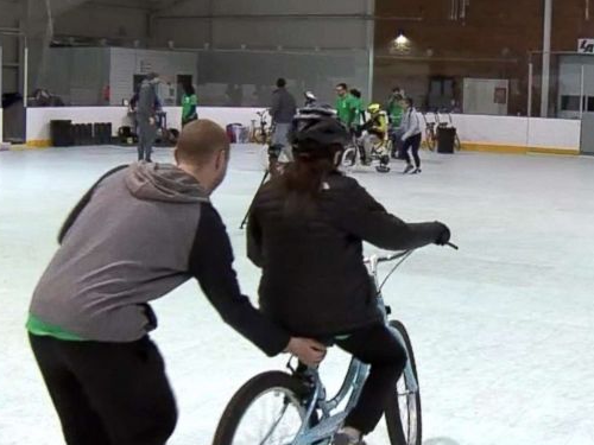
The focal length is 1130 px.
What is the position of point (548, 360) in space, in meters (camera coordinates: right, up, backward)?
(1.40, -0.77, -6.33)

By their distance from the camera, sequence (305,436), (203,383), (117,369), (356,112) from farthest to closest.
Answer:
1. (356,112)
2. (203,383)
3. (305,436)
4. (117,369)

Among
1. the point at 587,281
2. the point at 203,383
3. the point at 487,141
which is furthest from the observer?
the point at 487,141

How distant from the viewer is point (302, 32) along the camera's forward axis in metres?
33.3

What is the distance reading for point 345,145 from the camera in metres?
3.54

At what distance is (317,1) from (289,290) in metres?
30.1

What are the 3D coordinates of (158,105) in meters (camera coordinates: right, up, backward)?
(-2.45, 2.08, -20.16)

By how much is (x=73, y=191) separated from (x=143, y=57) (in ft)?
51.8

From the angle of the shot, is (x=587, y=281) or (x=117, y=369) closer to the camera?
(x=117, y=369)

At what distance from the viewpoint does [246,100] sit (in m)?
28.7

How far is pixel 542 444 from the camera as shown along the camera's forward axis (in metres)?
4.79

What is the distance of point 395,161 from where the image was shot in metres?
22.7

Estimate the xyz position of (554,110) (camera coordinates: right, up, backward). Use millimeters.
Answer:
(6253, 2712, -27711)

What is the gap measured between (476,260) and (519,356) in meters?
3.62

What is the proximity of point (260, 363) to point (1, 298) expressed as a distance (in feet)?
8.15

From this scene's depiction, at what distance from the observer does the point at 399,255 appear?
4.07 m

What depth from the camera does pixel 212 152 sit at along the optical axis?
3.17 m

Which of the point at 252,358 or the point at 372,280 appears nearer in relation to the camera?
the point at 372,280

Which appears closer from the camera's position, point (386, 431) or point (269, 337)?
point (269, 337)

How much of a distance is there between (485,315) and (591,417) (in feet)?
7.73

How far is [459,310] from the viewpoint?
25.2 ft

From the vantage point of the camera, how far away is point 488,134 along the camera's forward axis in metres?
27.0

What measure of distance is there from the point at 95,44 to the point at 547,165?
48.9 ft
